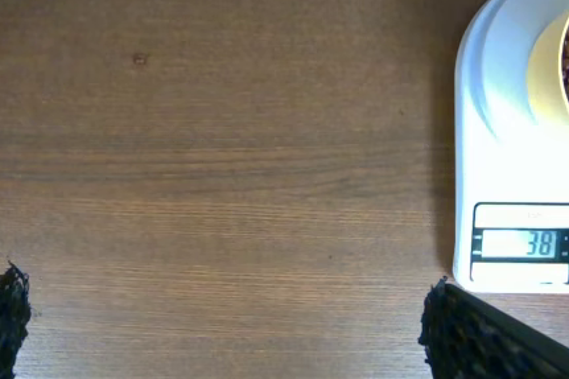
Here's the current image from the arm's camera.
**How far in front of the tool tip does the white scale near (553,219) sit along the tool axis, ignoring sideways offset? Tell me briefly.**
About 0.166 m along the axis.

**How far apart sideways are the gripper tips and the white scale near (553,219), and in what direction? Tell me briefly.**
It comes to 0.216 m right.

